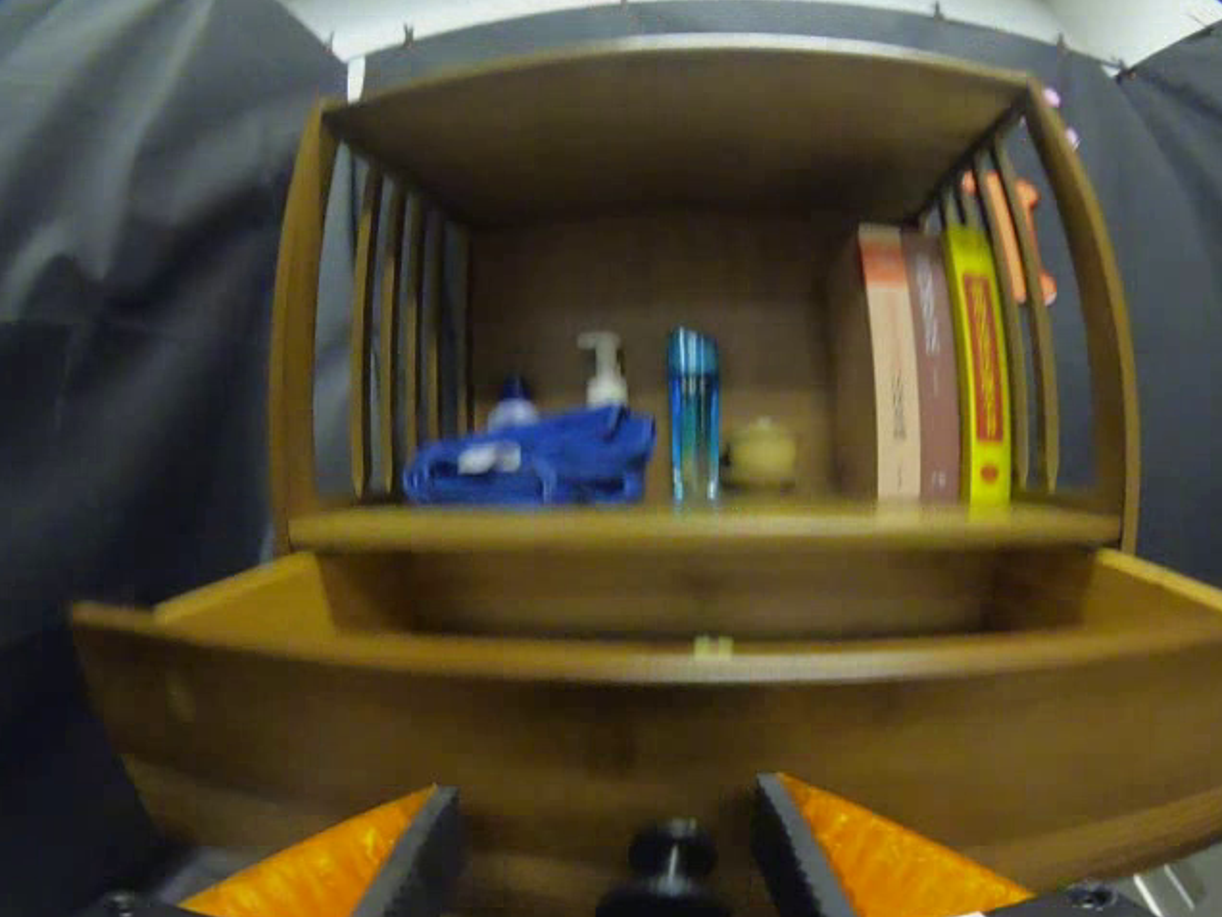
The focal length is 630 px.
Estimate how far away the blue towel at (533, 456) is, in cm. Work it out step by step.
True size ~ 19.3 cm
Edge pixels: (411, 462), (651, 452)
Size in the image = sqrt((651 - 411)**2 + (462 - 452)**2) = 240 px
Distance = focal length * true size / size in the image = 630 * 19.3 / 240 = 50.7 cm
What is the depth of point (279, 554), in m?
0.388
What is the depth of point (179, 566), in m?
0.775
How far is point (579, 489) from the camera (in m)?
0.475
